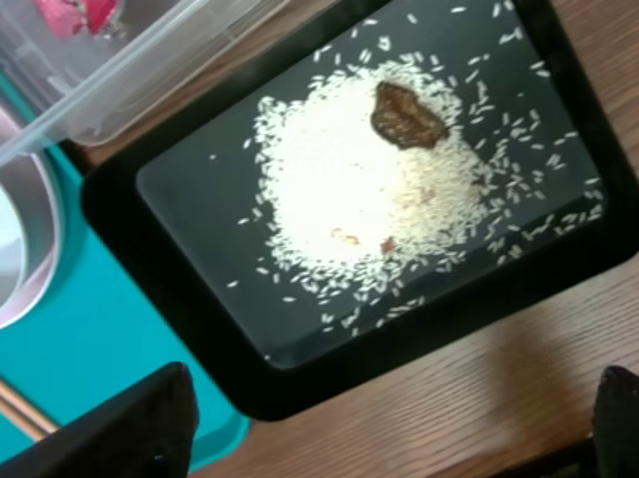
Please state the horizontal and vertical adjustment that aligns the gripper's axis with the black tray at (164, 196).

left by 5.7 inches / down by 2.3 inches

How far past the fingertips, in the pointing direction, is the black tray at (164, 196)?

approximately 8.8 inches

